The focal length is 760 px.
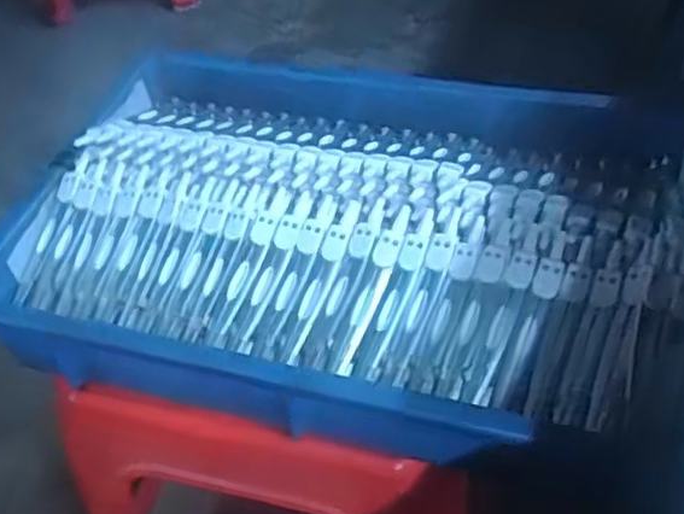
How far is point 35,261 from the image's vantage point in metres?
0.489

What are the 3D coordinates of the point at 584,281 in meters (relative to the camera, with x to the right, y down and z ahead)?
(0.135, 0.015, 0.436)

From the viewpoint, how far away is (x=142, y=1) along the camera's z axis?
1.751m

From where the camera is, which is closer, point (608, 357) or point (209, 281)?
point (608, 357)

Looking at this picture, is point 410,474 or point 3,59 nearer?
point 410,474

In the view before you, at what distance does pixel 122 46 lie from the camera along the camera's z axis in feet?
5.806

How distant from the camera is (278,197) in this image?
1.614 ft

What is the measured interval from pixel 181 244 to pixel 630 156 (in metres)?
0.318

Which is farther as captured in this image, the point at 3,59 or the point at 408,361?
the point at 3,59

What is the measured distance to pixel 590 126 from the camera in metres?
0.559

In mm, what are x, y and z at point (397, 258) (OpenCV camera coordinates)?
(32, 2, 456)

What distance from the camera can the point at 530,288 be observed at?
17.20 inches

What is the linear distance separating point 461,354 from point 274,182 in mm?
170

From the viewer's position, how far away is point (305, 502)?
1.587 ft

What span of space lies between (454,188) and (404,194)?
3.1 cm

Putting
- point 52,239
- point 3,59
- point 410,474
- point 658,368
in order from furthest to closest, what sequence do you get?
point 3,59 → point 52,239 → point 410,474 → point 658,368

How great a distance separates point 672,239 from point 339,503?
0.256 m

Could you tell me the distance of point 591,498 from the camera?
0.673 m

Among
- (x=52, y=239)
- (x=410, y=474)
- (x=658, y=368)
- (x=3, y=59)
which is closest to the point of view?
(x=658, y=368)

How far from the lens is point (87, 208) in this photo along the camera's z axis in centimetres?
50.1

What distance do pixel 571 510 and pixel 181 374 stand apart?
424 millimetres

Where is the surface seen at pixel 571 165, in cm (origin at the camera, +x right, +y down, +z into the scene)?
(15.5, -6.1, 53.7)

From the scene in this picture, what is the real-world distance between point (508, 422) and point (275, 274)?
0.170 metres
